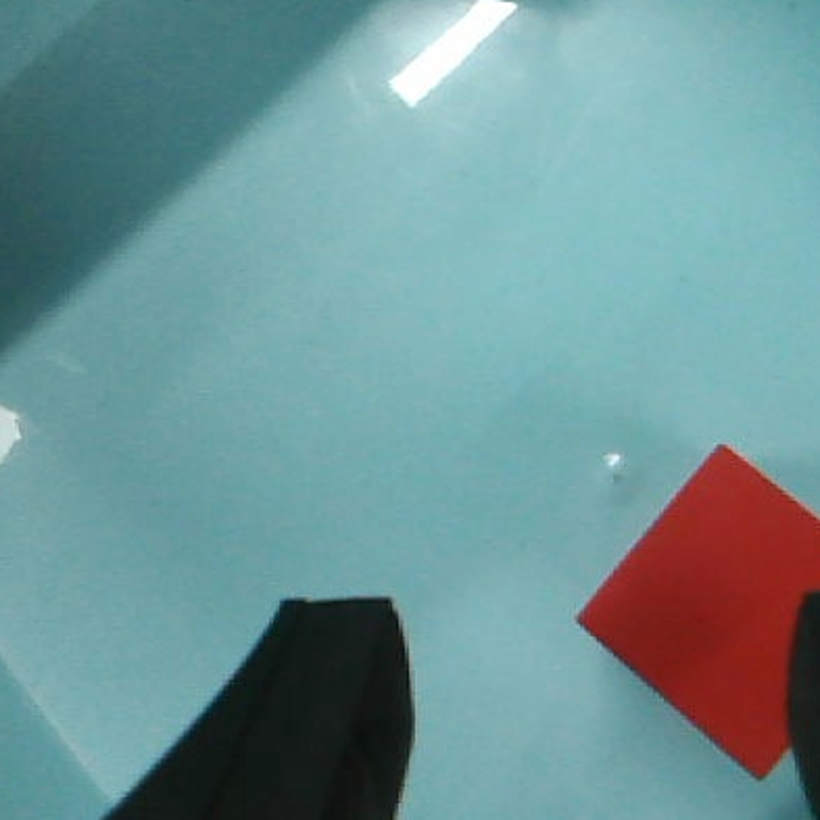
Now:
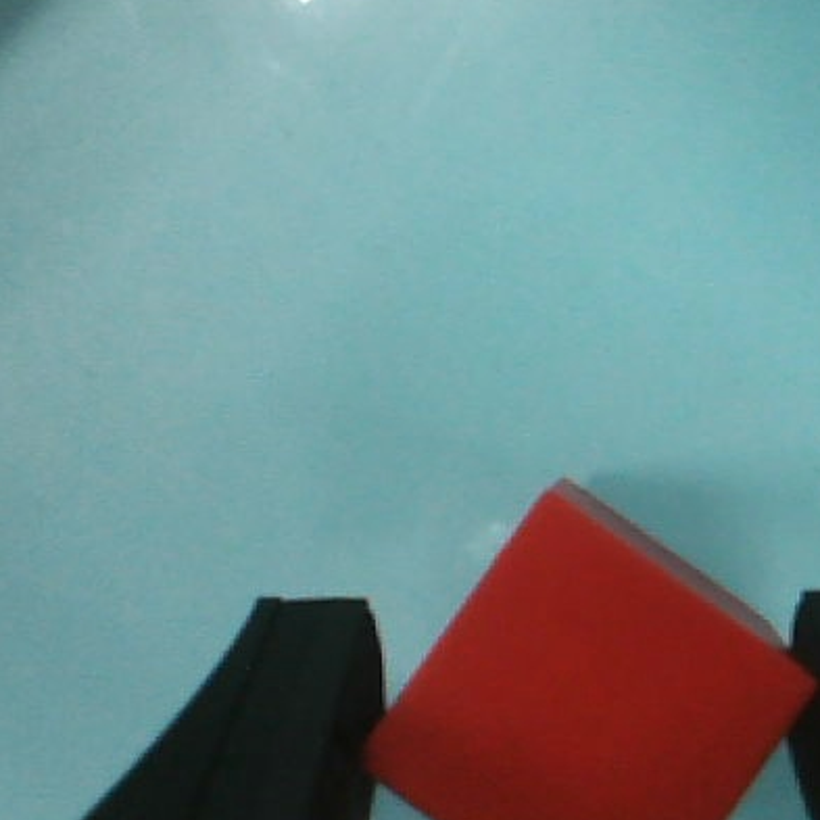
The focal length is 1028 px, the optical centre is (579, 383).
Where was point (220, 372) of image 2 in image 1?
[409, 354]
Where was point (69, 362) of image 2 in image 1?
[298, 347]
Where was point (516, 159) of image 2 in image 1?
[633, 192]
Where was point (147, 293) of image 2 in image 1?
[355, 296]
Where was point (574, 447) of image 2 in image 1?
[680, 410]
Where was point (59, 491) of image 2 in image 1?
[289, 444]
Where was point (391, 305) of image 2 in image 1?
[538, 303]
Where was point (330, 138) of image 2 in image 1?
[493, 179]
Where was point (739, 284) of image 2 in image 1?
[808, 283]
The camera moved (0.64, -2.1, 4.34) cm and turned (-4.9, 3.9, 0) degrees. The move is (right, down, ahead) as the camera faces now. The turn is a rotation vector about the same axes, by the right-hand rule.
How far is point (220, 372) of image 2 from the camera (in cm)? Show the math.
Same point in image 1: (409, 354)
Lens distortion: small
Without the rotation = (409, 354) rotated by (4.9, -3.9, 0) degrees = (335, 265)
Disparity in x = 335 - 220 = 115 px
Pixels from centre = 335 - 579 = -244 px
Depth = (focal length · move right - pixels from centre · move ahead) / disparity = (1028 · 0.64 - (-244) · 4.34) / 115 = (657.92 - (-1058.96)) / 115 = 1716.88 / 115 = 14.9 cm
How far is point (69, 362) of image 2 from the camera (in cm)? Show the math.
Same point in image 1: (298, 347)
Lens distortion: small
Without the rotation = (298, 347) rotated by (4.9, -3.9, 0) degrees = (219, 257)
Disparity in x = 219 - 69 = 150 px
Pixels from centre = 219 - 579 = -360 px
Depth = (focal length · move right - pixels from centre · move ahead) / disparity = (1028 · 0.64 - (-360) · 4.34) / 150 = (657.92 - (-1562.4)) / 150 = 2220.32 / 150 = 14.8 cm
